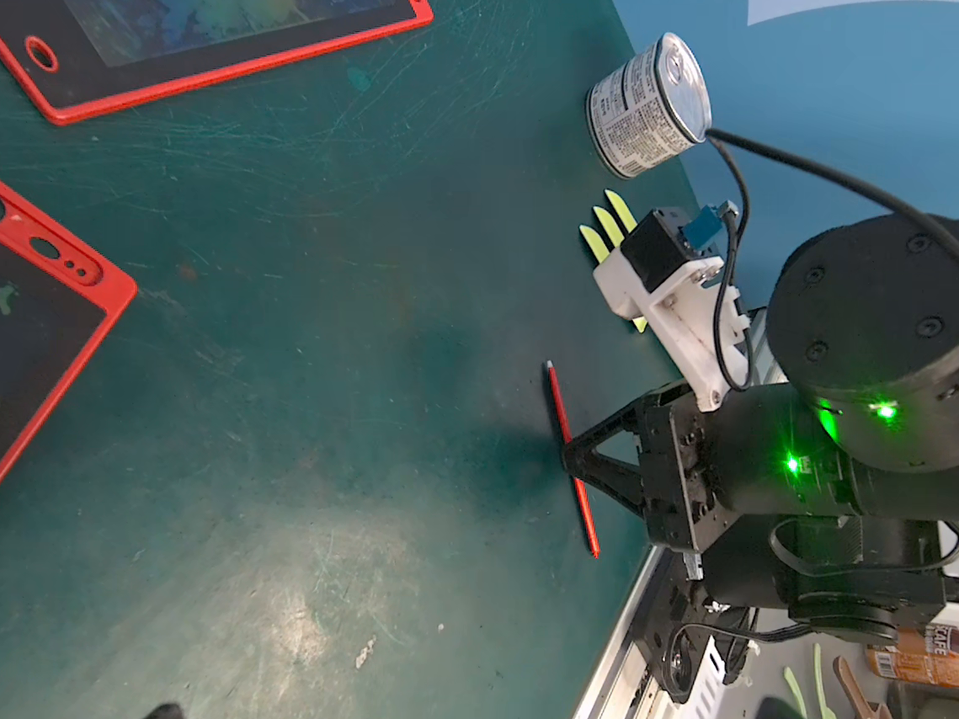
Quick check: width of the labelled can at pixel (646, 103) in mm? Format: JSON
Answer:
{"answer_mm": 89}
The labelled can at pixel (646, 103) — depth in mm? Format: JSON
Answer:
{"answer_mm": 391}
